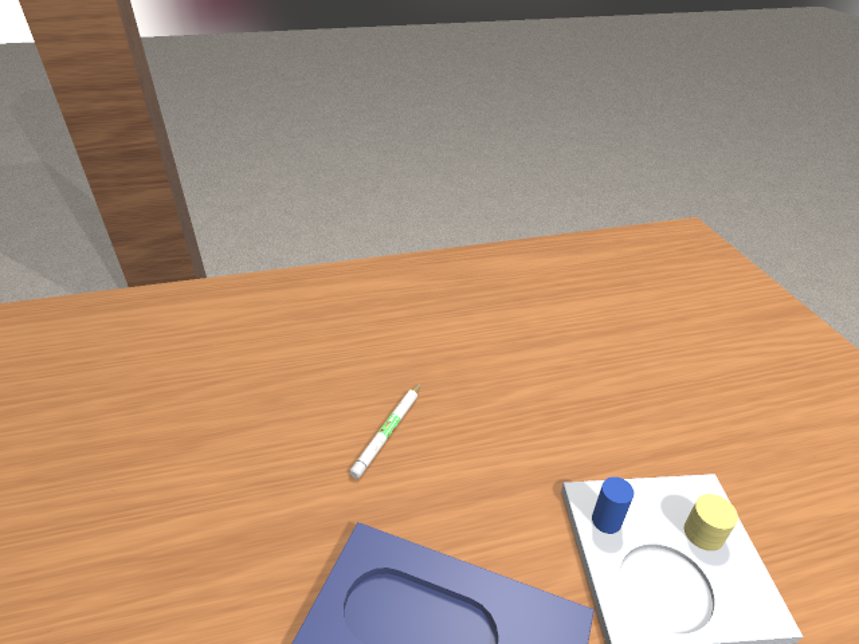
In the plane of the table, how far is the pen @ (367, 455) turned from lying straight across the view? 63 deg.
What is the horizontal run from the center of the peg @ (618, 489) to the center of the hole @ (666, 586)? 4.6 cm.
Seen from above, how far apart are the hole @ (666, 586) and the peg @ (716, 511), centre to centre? 4.6 cm.
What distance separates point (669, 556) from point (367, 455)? 19.2 cm.
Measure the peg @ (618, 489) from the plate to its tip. 3.1 cm.
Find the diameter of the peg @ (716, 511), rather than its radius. 2.3 cm.
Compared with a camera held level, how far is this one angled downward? 39 deg.
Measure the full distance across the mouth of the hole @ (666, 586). 5.0 cm.
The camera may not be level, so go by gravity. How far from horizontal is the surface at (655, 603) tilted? 0 deg.
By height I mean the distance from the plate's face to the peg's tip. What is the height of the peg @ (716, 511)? 2.3 cm.
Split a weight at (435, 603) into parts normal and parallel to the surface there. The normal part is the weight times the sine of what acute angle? 90 deg.
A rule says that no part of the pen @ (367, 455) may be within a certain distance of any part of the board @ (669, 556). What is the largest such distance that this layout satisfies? 11.9 cm.
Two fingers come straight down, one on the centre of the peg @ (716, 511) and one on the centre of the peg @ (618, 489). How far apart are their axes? 5.6 cm.
